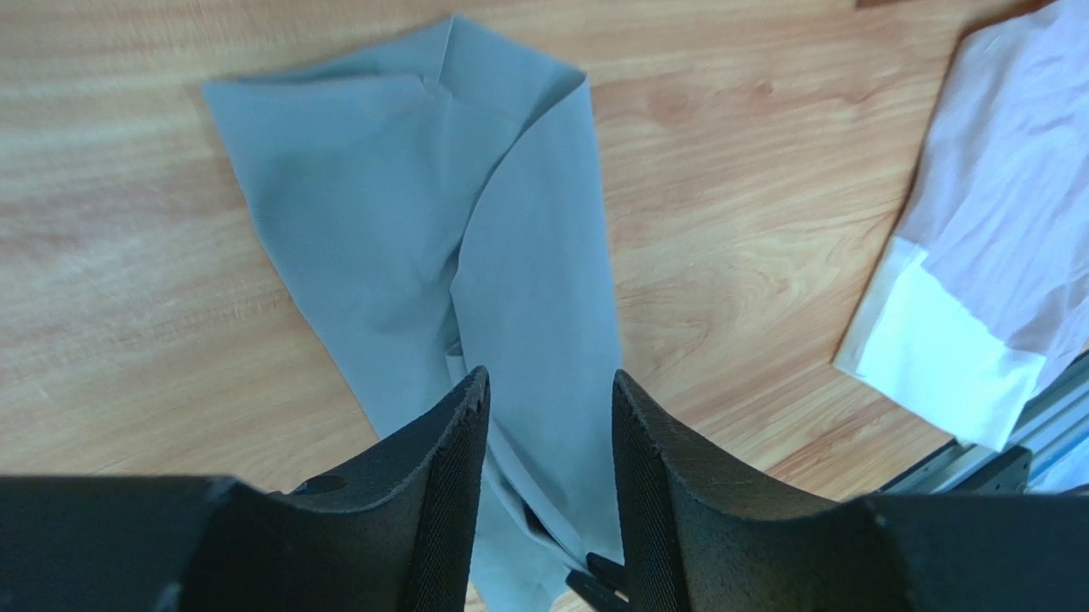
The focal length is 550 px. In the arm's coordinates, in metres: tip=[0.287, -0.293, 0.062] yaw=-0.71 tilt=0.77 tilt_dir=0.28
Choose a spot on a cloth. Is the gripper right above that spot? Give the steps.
Cloth: pixel (970, 325)
Where the gripper would land: (512, 355)
Error right in the picture ≈ 0.332 m
Error up in the picture ≈ -0.039 m (measured parallel to the ground, though from here the point appears above the landing spot)
Picture right, in the arm's axes = (cos(yaw), sin(yaw)) = (cos(-0.71), sin(-0.71)) = (0.758, -0.652)
Picture up, in the arm's axes = (-sin(yaw), cos(yaw)) = (0.652, 0.758)
Move = error right · picture right + error up · picture up = 0.332 · (0.758, -0.652) + (-0.039) · (0.652, 0.758) = (0.226, -0.246) m
New position = tip + move = (0.287, -0.293) + (0.226, -0.246) = (0.513, -0.539) m
Distance to move = √(0.226² + (-0.246)²) = 0.334 m
Lined up (within 0.02 m)? 0.334 ≥ 0.02, so no
